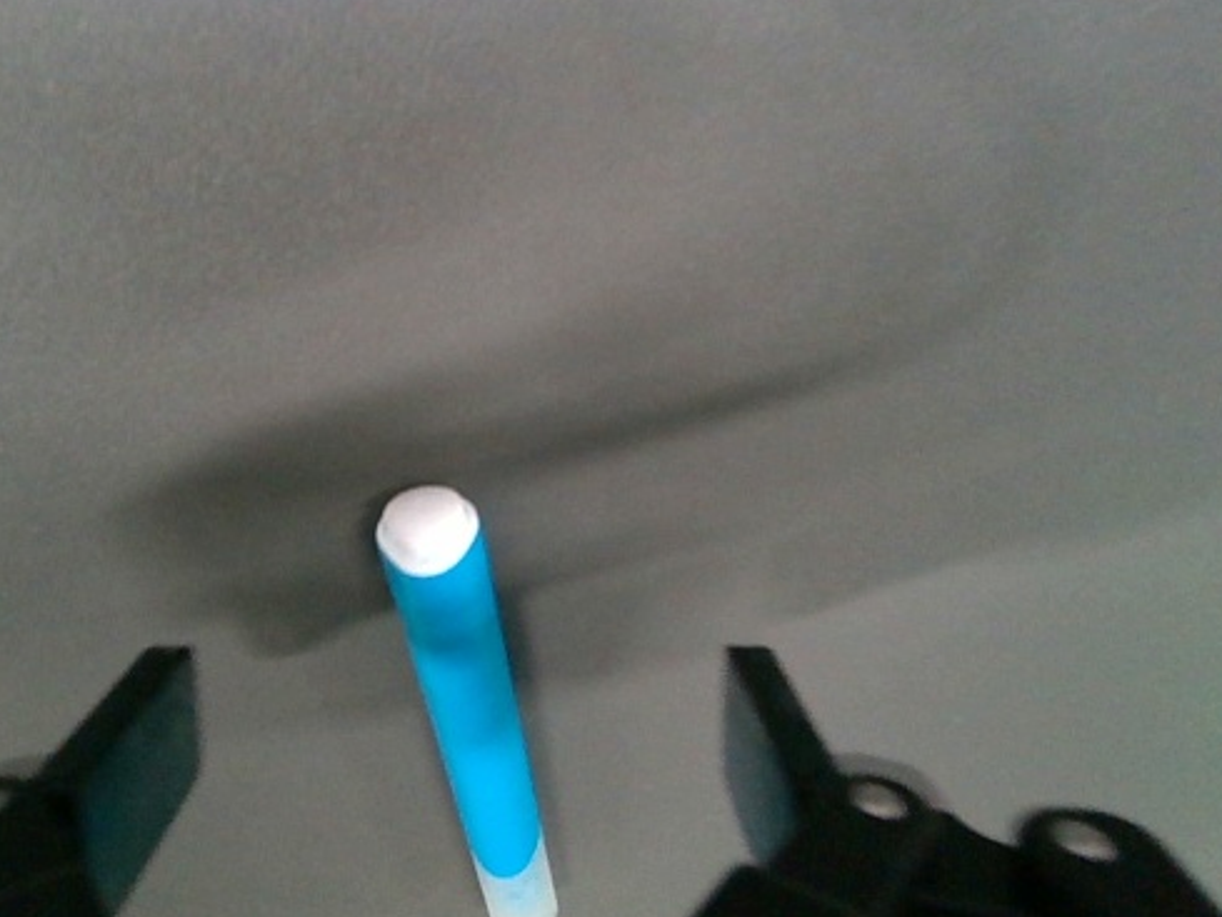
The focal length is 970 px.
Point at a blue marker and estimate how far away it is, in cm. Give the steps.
Pixel: (461, 698)
Edge pixels: (432, 726), (517, 705)
Span in pixels = sqrt((517 - 432)**2 + (726 - 705)**2) = 88 px
Physical span ~ 1.5 cm
Depth = focal length * physical span / span in pixels = 970 * 1.5 / 88 = 16.5 cm
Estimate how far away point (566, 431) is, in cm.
14.5
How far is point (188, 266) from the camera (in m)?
0.122
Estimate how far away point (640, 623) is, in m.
0.173
